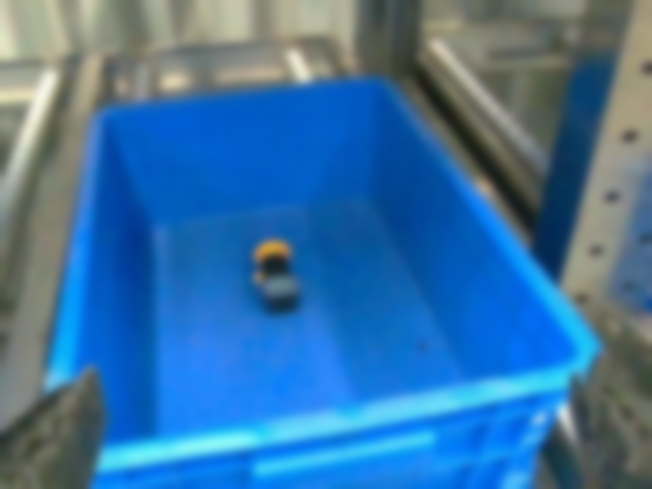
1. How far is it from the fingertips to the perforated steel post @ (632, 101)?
Roughly 0.364 meters.
